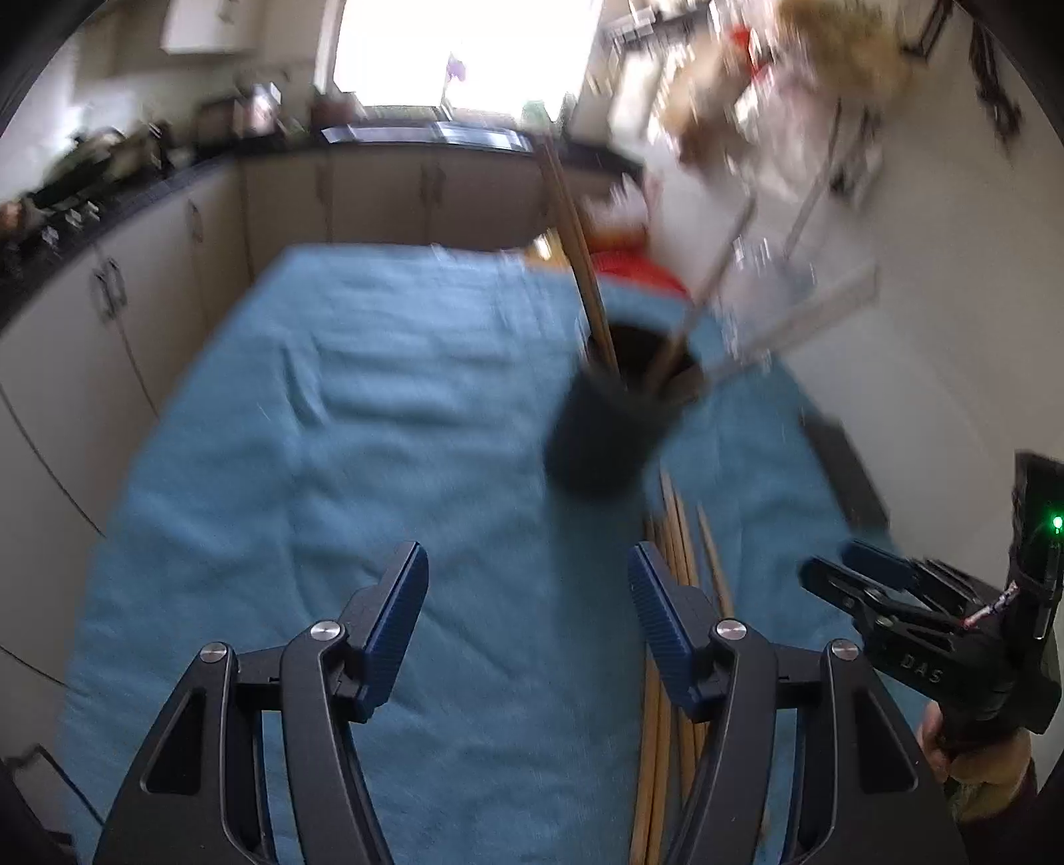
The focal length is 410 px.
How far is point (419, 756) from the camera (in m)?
0.144
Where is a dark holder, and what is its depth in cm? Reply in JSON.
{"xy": [607, 428], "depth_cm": 22.5}
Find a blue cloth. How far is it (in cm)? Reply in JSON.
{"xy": [374, 400], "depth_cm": 29.4}
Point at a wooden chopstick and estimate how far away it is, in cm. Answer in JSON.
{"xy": [570, 235], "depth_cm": 18.9}
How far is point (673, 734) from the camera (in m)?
0.171
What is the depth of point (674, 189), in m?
0.981
